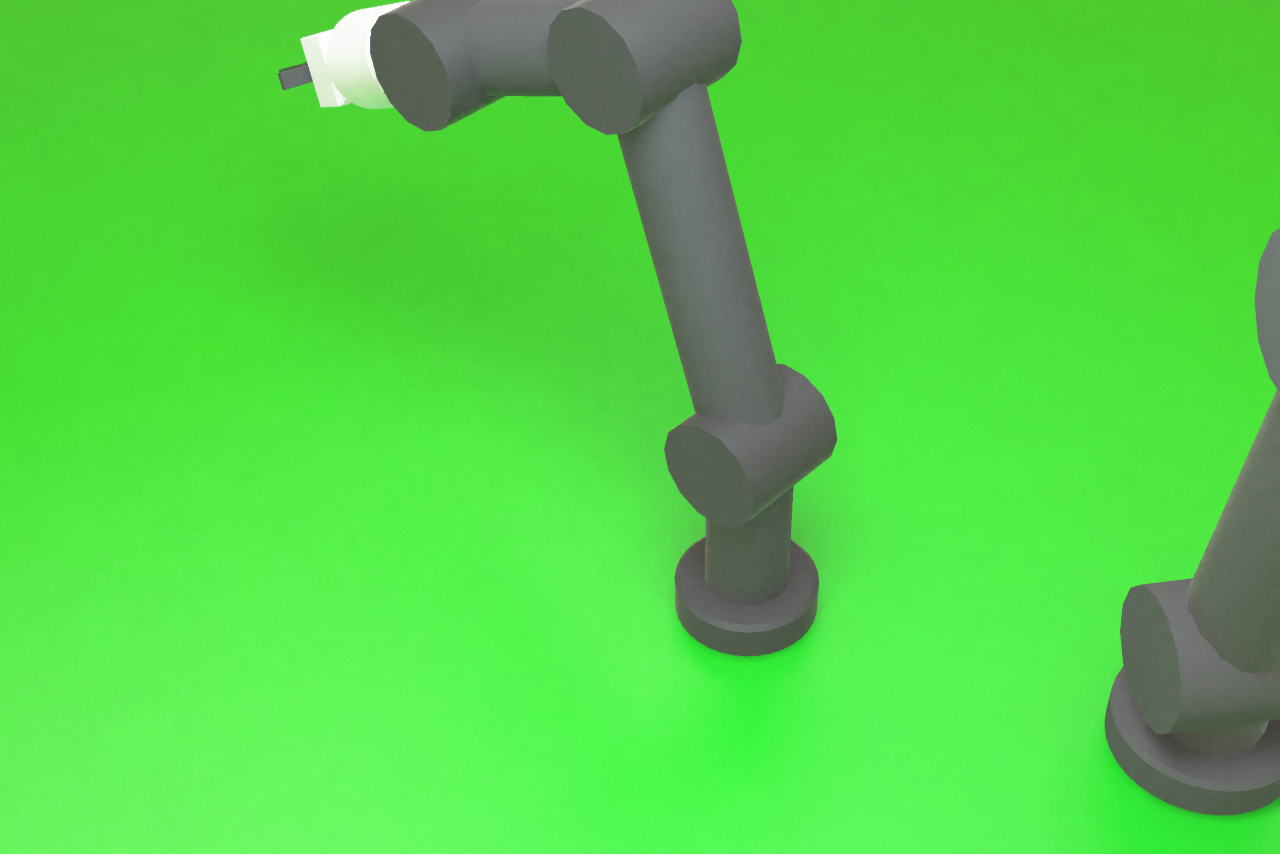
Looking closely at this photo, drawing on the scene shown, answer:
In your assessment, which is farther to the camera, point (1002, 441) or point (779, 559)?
point (1002, 441)

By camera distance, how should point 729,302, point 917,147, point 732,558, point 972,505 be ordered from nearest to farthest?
1. point 729,302
2. point 732,558
3. point 972,505
4. point 917,147

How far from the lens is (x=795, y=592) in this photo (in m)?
1.31

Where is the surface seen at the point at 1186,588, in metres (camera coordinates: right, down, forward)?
(0.368, 0.109, 1.150)

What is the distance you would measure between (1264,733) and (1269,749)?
14 mm

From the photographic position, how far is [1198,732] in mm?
1177

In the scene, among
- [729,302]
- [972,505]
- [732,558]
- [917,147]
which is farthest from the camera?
[917,147]

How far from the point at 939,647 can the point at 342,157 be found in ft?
2.95

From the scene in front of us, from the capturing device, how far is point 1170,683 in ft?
3.72

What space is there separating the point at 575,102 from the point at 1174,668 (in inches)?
21.21

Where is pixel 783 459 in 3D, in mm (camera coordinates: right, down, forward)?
(100, 23, 1196)

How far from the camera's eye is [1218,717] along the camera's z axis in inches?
44.74

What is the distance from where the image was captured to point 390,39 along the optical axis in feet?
3.79

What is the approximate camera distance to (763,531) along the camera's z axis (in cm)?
124.8

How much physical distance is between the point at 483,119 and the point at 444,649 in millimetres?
779

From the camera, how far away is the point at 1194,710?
112.6cm

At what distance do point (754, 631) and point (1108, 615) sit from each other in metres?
0.28

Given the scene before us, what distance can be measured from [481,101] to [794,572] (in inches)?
17.11

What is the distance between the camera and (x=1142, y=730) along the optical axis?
1202 mm

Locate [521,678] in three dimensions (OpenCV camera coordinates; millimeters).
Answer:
(-90, 190, 1294)

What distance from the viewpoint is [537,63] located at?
111.0 centimetres

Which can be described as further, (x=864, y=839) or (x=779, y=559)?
(x=779, y=559)

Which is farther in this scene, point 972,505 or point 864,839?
point 972,505
